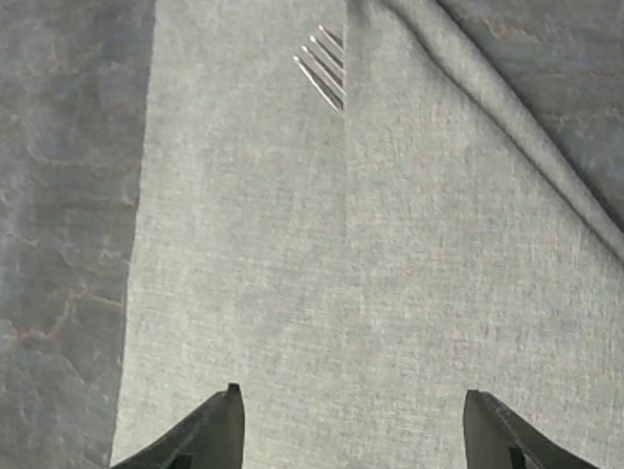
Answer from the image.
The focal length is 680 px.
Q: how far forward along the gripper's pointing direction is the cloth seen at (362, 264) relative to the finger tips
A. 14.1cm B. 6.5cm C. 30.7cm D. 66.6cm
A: A. 14.1cm
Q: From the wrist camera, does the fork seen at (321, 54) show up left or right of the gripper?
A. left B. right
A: A. left
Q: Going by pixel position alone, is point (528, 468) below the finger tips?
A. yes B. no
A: A. yes
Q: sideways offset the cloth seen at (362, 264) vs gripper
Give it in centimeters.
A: Right 0.3cm.
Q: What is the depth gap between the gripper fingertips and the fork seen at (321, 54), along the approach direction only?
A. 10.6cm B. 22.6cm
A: B. 22.6cm
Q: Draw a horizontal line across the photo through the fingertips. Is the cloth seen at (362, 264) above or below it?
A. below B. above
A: B. above
